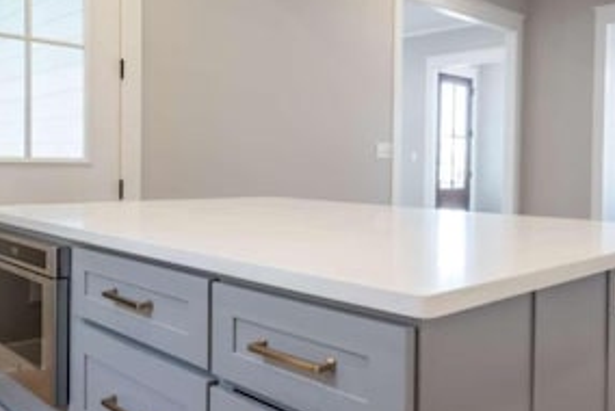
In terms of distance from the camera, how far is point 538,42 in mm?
5676

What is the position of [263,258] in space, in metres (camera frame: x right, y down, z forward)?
(-0.07, 0.08, 1.02)

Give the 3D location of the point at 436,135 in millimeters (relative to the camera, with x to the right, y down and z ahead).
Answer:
(1828, -989, 8402)

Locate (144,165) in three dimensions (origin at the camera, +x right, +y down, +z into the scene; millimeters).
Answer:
(-837, -220, 3372)

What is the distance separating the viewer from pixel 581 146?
542 cm

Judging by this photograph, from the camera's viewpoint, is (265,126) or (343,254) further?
(265,126)

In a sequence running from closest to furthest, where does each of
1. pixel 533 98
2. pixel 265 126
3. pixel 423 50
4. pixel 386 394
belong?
pixel 386 394
pixel 265 126
pixel 533 98
pixel 423 50

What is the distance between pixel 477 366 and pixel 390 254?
249 mm

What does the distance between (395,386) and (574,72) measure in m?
5.37

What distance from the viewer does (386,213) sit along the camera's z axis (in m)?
1.84

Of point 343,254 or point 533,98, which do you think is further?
point 533,98

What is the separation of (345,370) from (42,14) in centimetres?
275

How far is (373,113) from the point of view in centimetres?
443

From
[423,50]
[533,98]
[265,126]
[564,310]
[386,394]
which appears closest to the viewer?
[386,394]

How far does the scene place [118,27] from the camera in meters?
3.22

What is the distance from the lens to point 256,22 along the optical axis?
3735 mm

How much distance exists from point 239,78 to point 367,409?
3.07 meters

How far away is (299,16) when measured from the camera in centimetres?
394

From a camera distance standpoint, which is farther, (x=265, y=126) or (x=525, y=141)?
(x=525, y=141)

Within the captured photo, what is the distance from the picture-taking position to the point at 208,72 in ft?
11.7

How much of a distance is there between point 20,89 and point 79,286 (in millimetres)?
1800

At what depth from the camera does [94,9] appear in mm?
3141

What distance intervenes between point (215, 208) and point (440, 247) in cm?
104
